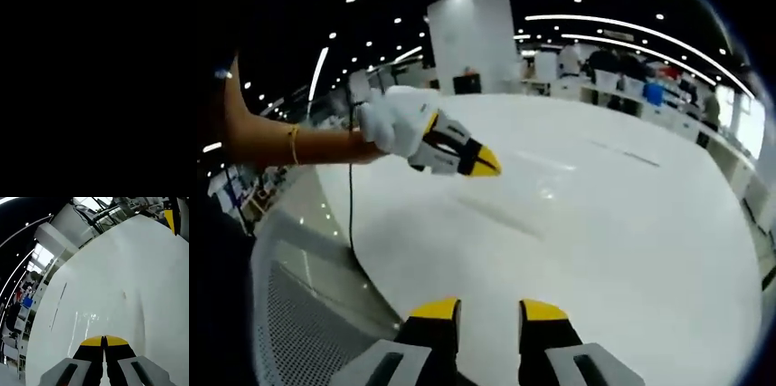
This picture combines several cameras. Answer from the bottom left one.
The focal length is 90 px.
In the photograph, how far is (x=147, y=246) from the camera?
225 millimetres

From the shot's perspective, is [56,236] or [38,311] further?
[56,236]

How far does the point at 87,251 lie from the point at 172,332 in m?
0.661

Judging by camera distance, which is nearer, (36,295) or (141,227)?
(141,227)

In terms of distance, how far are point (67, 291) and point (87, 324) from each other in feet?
0.860

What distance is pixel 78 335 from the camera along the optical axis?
0.236m

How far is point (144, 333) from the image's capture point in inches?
4.97

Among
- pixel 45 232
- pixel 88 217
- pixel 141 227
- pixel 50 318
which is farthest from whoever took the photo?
pixel 45 232

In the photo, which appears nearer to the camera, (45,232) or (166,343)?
(166,343)

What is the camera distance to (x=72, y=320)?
0.293 m

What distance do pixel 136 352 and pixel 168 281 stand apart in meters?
0.148

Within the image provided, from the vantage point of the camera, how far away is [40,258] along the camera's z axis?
5.021 metres

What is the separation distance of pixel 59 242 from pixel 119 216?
337.2cm

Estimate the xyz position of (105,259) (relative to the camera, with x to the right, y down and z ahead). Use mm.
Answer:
(42, -130, 356)

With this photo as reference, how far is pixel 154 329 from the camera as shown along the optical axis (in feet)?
0.387

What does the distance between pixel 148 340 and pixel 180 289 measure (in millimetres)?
109

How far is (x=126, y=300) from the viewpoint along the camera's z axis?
191 millimetres

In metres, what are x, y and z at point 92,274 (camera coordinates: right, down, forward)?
(-0.011, -0.067, 0.362)

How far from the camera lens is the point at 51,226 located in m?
3.525

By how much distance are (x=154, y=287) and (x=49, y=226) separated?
533.1 cm

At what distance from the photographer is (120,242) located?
14.14 inches

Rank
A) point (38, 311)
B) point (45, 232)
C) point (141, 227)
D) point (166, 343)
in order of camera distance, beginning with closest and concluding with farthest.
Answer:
point (166, 343), point (141, 227), point (38, 311), point (45, 232)

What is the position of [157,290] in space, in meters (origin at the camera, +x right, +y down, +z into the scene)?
(0.123, -0.002, 0.147)
